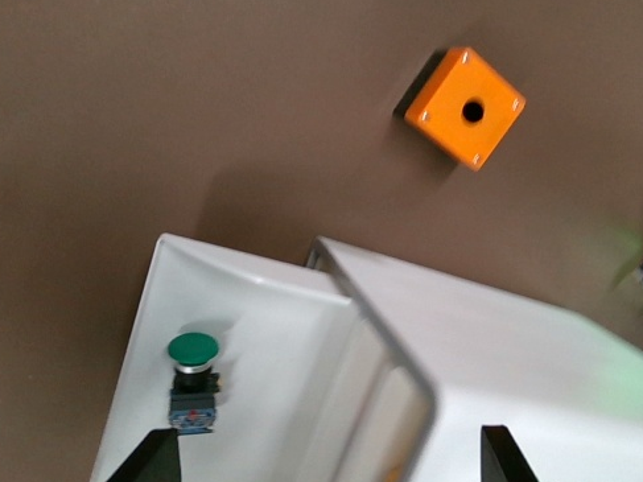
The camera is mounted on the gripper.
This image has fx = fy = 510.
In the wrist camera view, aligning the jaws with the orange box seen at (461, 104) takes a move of 9.8 cm to the right and 15.0 cm up.
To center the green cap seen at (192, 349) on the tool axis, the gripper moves 12.9 cm to the left and 5.3 cm down.
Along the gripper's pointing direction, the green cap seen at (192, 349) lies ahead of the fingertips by 25.6 cm.
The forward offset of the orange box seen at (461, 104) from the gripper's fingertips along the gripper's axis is 29.2 cm.
